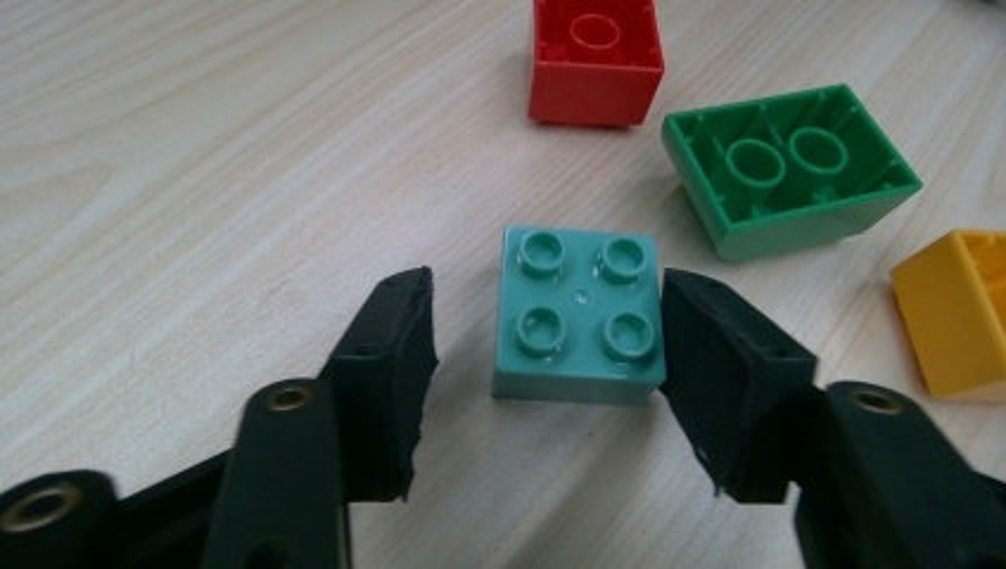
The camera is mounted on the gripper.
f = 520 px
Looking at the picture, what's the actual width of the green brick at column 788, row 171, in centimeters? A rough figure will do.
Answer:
Looks like 5 centimeters.
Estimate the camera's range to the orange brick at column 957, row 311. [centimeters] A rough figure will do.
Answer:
Roughly 11 centimeters from the viewpoint.
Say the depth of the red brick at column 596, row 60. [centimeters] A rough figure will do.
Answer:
Somewhere near 13 centimeters.
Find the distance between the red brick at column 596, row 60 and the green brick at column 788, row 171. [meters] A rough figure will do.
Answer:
Around 0.05 meters.
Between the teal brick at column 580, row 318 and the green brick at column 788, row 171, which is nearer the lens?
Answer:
The teal brick.
